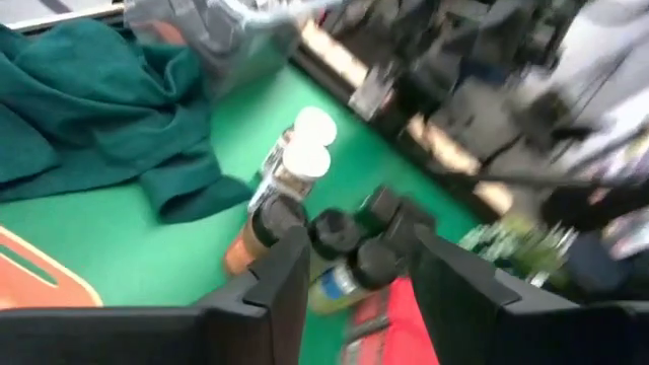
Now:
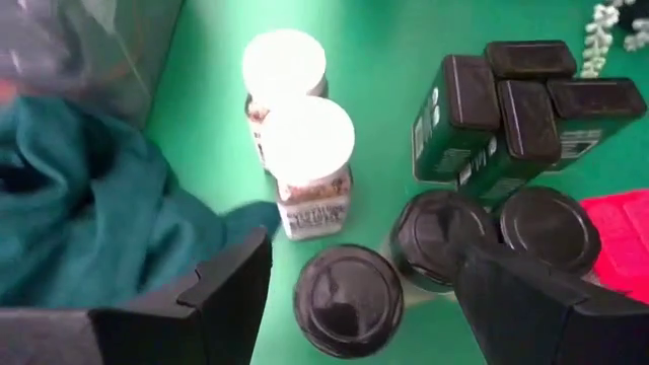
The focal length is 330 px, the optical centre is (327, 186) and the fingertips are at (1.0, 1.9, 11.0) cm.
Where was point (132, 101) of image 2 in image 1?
[221, 88]
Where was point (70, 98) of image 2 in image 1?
[203, 64]
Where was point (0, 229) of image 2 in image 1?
[135, 86]
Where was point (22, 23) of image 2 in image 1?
[229, 29]
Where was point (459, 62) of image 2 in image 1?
[386, 189]
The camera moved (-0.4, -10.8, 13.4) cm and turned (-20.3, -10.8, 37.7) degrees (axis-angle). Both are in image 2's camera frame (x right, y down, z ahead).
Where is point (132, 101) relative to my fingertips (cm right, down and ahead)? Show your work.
In image 1: (221, 88)
Lens distortion: small
With the camera's turn undone = (221, 88) rotated by (20.3, 10.8, -37.7) degrees = (194, 39)
Parallax in x = 194 - 132 = 62 px
Pixels from centre = 194 - 327 = -133 px
Depth = (focal length * move right - pixels from centre * move ahead) / parallax = (330 * (-0.4) - (-133) * 13.4) / 62 = (-132 - (-1782.2)) / 62 = 1650.2 / 62 = 26.6 cm
Right of the camera ≈ -15.9 cm
Down from the camera ≈ -6.9 cm
From the fingertips = (right, down, depth) - fingertips = (-15.9, -6.9, 26.6) - (1.0, 1.9, 11.0) = (-16.9, -8.8, 15.6) cm
Is that point where the fingertips would close? no
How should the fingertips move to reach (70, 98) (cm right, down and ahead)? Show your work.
In image 1: (203, 64)
Lens distortion: small
With the camera's turn undone = (203, 64) rotated by (20.3, 10.8, -37.7) degrees = (163, 31)
Parallax in x = 163 - 70 = 93 px
Pixels from centre = 163 - 327 = -164 px
Depth = (focal length * move right - pixels from centre * move ahead) / parallax = (330 * (-0.4) - (-164) * 13.4) / 93 = (-132 - (-2197.6)) / 93 = 2065.6 / 93 = 22.2 cm
Right of the camera ≈ -17.6 cm
Down from the camera ≈ -6.0 cm
From the fingertips = (right, down, depth) - fingertips = (-17.6, -6.0, 22.2) - (1.0, 1.9, 11.0) = (-18.6, -7.9, 11.2) cm
Is that point where the fingertips would close? no
